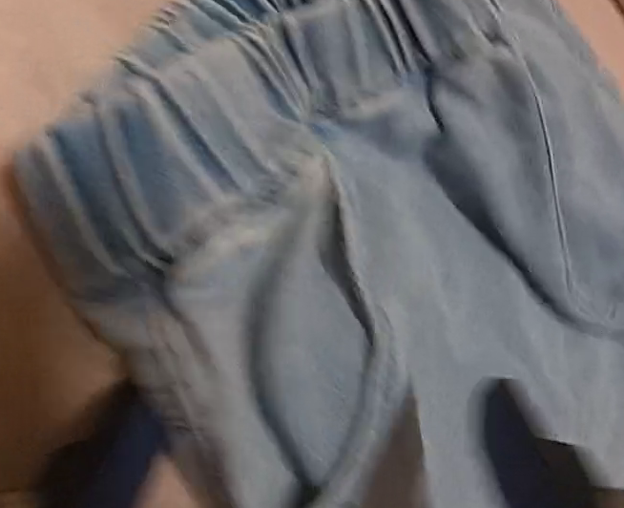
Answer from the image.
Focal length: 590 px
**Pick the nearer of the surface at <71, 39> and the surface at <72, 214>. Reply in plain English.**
It's the surface at <72, 214>.

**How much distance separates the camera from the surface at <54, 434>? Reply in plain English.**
Close to 0.103 metres.

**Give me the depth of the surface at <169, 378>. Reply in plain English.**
The depth is 0.109 metres.

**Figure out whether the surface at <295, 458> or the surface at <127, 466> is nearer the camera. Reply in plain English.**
That's the surface at <127, 466>.

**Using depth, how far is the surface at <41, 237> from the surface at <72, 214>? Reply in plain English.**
My estimate is 0.010 metres.

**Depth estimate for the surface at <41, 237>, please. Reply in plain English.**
I'd estimate 0.110 metres.

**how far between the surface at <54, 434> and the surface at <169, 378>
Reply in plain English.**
Around 0.026 metres, point to point.

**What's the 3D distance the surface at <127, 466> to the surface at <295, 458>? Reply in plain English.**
Close to 0.043 metres.

